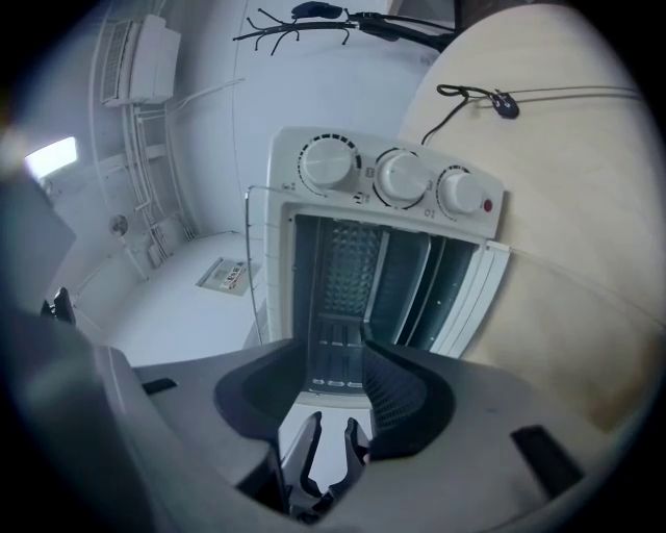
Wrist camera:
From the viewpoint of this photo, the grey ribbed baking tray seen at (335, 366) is 0.32 m away.
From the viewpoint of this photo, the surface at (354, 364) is 0.32 m away.
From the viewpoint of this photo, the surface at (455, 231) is 0.14 m away.
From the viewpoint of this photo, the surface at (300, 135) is 0.11 m away.
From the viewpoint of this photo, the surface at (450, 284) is 0.20 m away.
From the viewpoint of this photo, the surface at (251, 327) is 1.02 m away.
